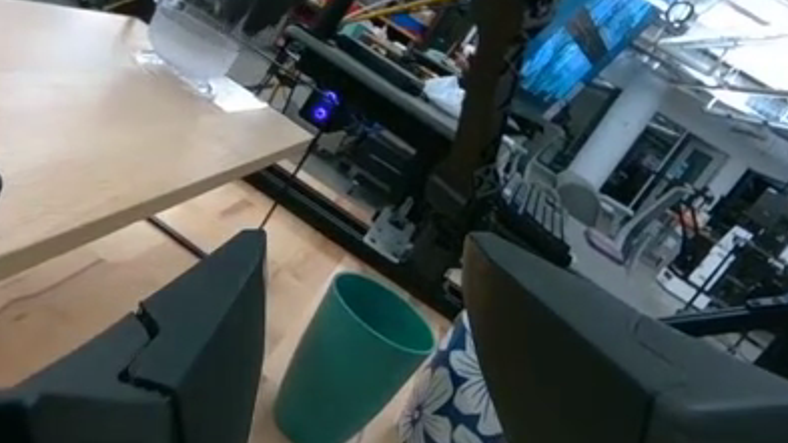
* **true width of the green cup:** 68mm
* **real length of the green cup:** 118mm
* **the green cup z distance from camera:** 401mm
